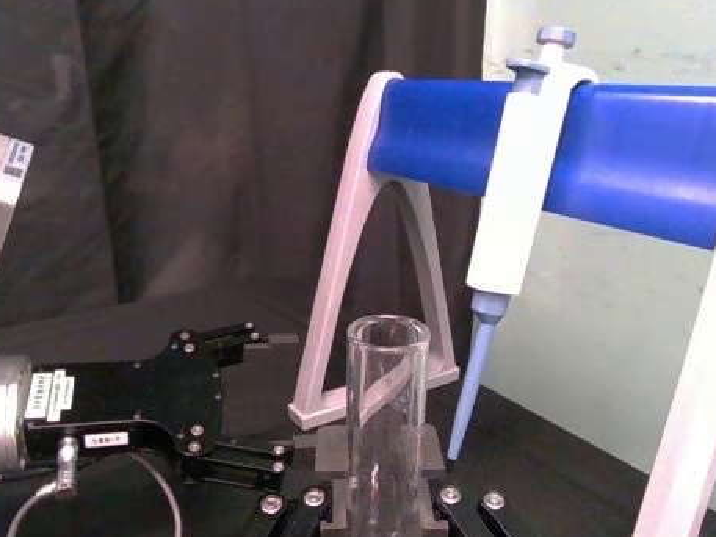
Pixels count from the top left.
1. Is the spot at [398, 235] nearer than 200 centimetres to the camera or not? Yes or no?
yes
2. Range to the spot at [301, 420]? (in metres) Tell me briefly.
The distance between the lens and the spot at [301, 420] is 0.508 metres.
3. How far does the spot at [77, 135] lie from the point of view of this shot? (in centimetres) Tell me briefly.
The camera is separated from the spot at [77, 135] by 65.6 centimetres.
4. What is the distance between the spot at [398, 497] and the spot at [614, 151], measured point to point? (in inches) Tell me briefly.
The distance from the spot at [398, 497] to the spot at [614, 151] is 9.0 inches.
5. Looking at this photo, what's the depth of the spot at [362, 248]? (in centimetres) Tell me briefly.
From the lens, the spot at [362, 248] is about 88.9 centimetres away.
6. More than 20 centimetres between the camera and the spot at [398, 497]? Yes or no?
no
